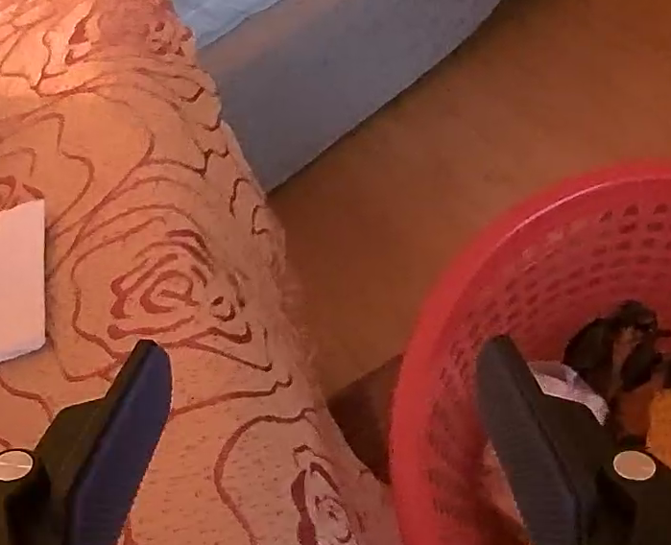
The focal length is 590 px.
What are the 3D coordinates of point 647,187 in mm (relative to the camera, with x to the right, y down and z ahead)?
(126, -31, 213)

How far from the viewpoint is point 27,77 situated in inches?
10.41

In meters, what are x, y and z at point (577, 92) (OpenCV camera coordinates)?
(0.415, -0.297, 0.914)

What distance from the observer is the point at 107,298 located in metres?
0.18

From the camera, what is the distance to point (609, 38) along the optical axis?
94.9cm

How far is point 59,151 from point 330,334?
62.8 centimetres

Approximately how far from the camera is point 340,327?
83.2cm

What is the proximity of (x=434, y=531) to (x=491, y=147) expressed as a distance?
0.81 m

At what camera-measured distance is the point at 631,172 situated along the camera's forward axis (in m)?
0.21

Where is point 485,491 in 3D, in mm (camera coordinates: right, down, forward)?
(72, 108, 268)

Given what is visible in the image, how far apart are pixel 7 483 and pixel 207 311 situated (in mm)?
113

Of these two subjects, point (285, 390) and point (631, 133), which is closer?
point (285, 390)

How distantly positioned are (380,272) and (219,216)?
63.5 cm

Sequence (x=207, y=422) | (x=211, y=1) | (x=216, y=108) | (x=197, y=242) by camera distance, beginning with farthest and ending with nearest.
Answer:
(x=211, y=1)
(x=216, y=108)
(x=197, y=242)
(x=207, y=422)

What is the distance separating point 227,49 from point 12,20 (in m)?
0.50

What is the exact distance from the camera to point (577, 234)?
0.23 m

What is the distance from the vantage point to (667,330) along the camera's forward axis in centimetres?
27.2

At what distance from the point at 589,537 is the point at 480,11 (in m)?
1.04

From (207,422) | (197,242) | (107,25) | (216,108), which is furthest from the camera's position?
(216,108)

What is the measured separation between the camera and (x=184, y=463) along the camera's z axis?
15.3 centimetres

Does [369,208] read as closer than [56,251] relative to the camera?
No

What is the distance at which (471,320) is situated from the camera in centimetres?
22.1

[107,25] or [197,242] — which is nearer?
[197,242]
